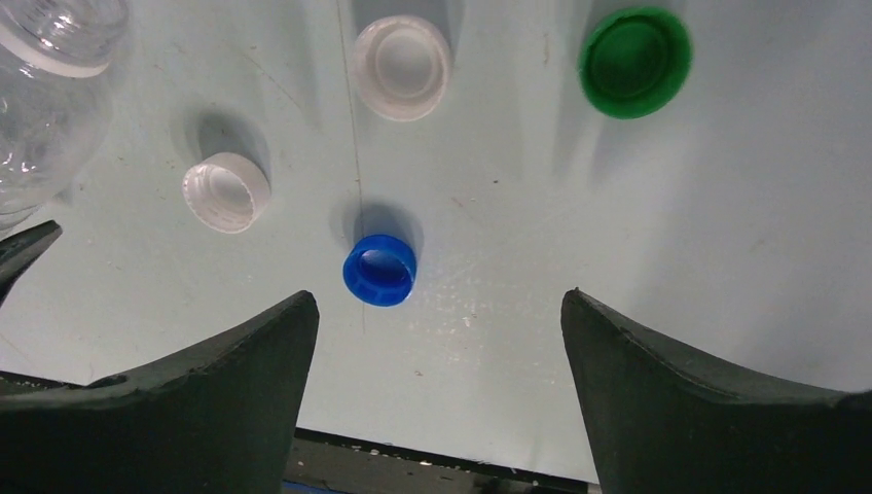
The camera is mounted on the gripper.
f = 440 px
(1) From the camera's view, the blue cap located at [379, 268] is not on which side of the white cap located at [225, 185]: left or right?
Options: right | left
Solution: left
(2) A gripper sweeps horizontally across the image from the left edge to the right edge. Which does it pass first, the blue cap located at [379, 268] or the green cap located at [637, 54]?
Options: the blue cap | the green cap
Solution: the blue cap
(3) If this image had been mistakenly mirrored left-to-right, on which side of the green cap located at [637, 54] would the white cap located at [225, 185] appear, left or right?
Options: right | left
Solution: right
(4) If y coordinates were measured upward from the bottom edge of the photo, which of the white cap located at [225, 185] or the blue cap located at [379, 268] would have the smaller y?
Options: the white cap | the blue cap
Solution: the blue cap
